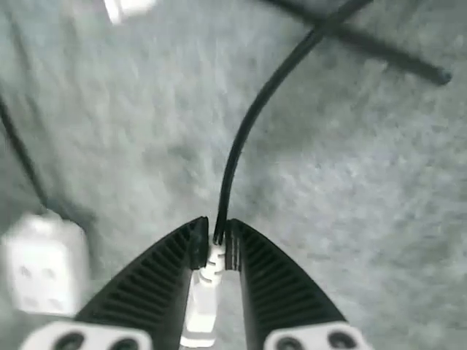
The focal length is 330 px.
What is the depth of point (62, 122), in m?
0.14
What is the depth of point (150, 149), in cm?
14.5
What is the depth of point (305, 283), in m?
0.09
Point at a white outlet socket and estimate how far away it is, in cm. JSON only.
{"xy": [42, 264], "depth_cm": 14.9}
